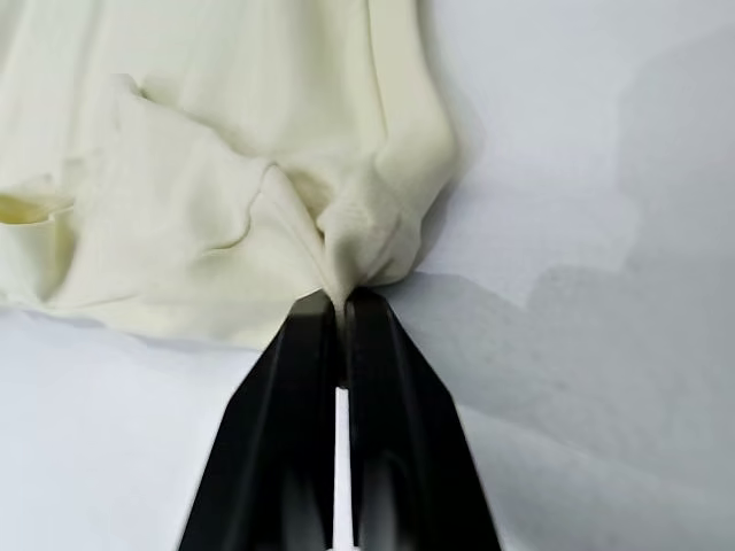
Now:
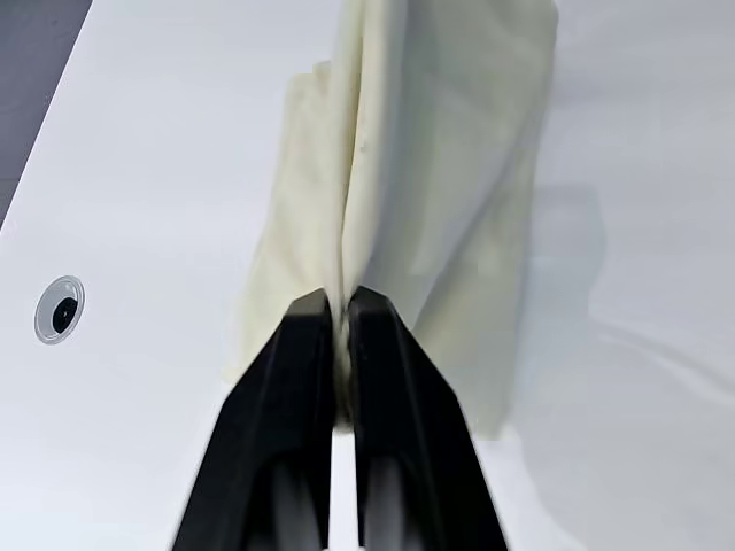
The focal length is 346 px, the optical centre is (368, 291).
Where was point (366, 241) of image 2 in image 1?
moved
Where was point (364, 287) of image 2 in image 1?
on the gripper
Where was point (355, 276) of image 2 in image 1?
moved
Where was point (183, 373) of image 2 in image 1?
out of view
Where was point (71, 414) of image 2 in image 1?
out of view
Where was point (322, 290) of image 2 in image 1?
on the gripper
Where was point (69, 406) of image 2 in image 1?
out of view
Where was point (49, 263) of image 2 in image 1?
out of view
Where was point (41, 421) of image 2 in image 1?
out of view
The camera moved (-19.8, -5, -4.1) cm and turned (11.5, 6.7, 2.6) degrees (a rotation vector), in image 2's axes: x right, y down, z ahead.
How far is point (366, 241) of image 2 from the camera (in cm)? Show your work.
Match in image 1: it moved, so can't triangulate
Estimated depth ≈ 8.7 cm
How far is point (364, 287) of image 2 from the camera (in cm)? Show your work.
Match in image 1: it moves with the camera, so can't triangulate
Estimated depth ≈ 8.6 cm
